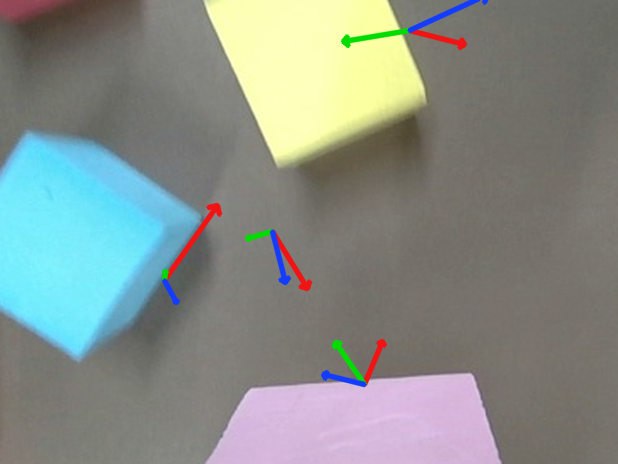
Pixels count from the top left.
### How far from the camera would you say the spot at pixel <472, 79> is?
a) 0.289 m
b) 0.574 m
a

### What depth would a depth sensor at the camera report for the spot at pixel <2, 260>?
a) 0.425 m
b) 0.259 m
b

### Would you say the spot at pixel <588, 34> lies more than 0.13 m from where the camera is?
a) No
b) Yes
b

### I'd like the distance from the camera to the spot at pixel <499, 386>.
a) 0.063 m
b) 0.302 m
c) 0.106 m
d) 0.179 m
b

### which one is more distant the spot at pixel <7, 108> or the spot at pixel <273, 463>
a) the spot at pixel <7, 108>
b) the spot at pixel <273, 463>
a

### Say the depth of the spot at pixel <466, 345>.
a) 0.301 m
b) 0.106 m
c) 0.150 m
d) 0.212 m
a

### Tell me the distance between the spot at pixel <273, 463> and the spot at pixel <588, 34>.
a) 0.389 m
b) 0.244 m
b

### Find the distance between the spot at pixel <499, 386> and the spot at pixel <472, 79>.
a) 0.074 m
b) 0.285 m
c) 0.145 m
c

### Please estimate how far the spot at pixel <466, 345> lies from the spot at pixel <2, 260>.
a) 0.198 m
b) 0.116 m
a

